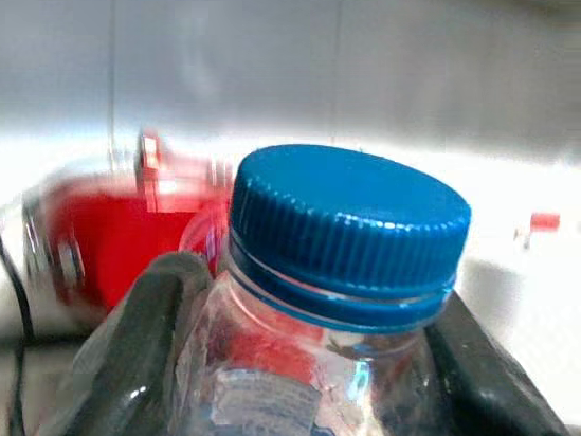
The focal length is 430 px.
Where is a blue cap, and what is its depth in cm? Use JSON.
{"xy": [351, 236], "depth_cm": 5.3}
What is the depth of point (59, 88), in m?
0.433
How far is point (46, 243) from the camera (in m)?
0.285
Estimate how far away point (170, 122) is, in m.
0.484
